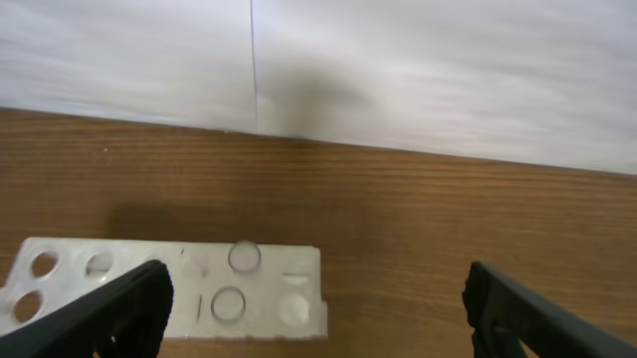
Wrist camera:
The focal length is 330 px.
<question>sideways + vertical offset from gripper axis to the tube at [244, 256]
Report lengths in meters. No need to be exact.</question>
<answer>0.05 m to the left; 0.07 m down.</answer>
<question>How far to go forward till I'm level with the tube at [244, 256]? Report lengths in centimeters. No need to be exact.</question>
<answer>About 9 cm.</answer>
